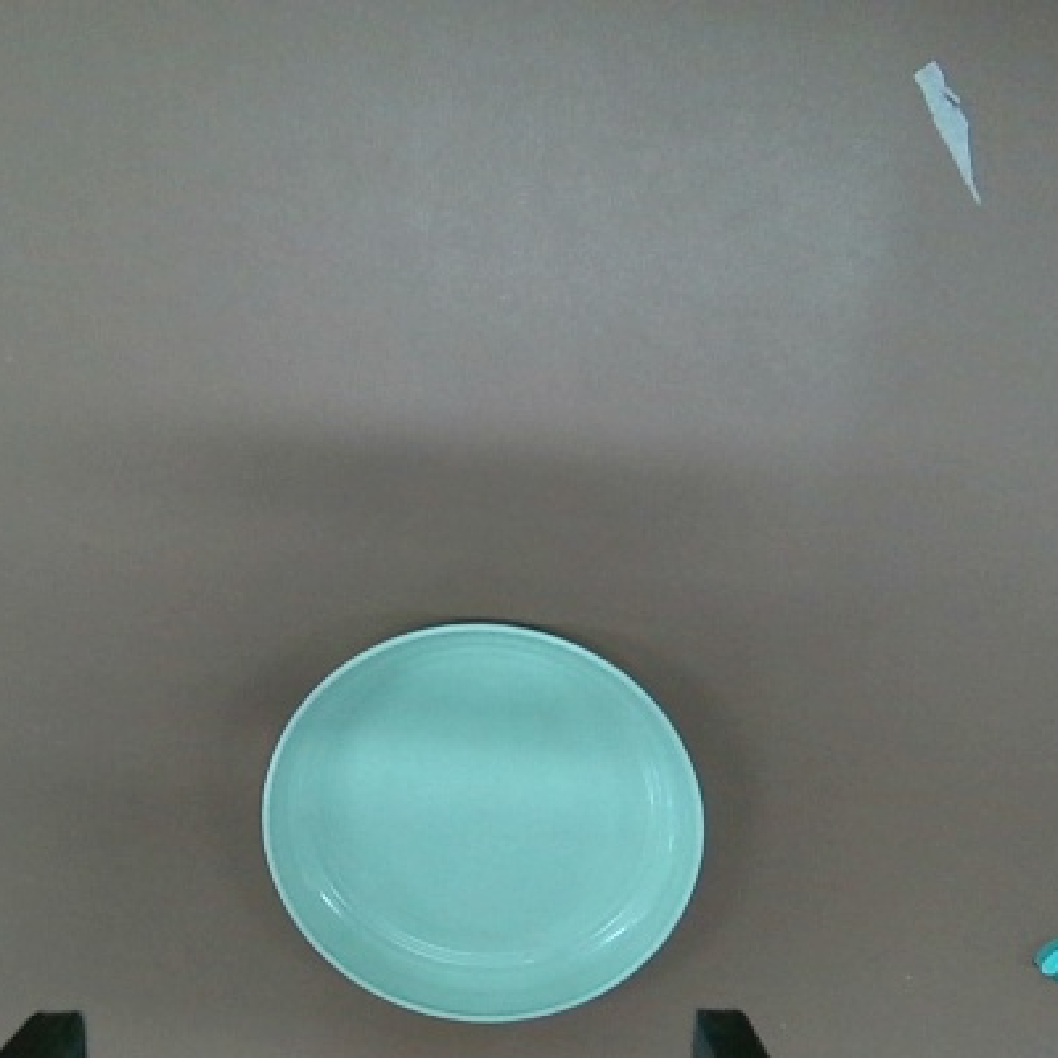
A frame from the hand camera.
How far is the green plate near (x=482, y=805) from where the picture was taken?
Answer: About 18.7 in.
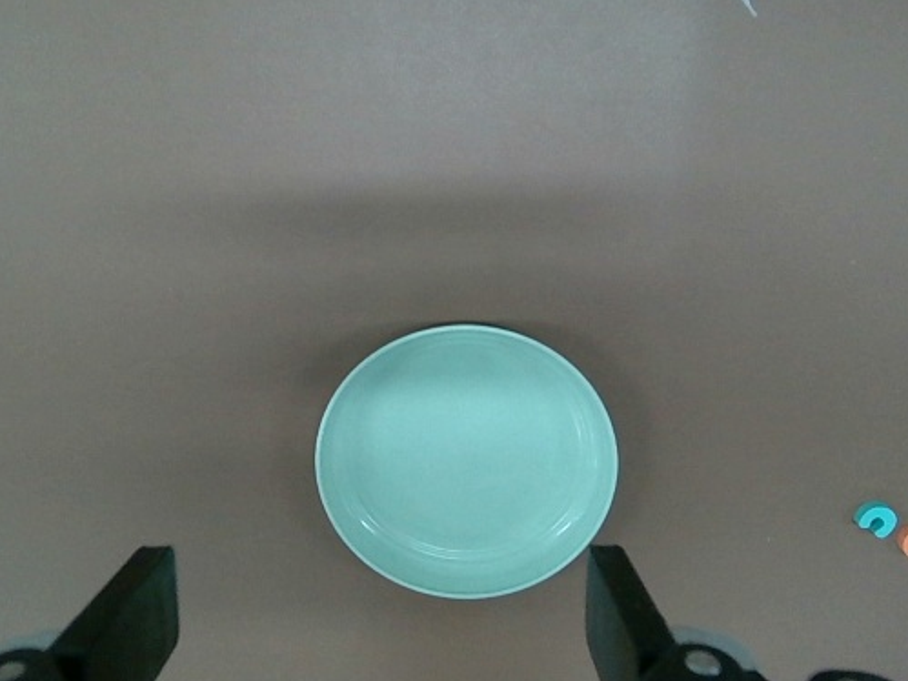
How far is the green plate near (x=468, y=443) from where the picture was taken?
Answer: About 18.7 in.
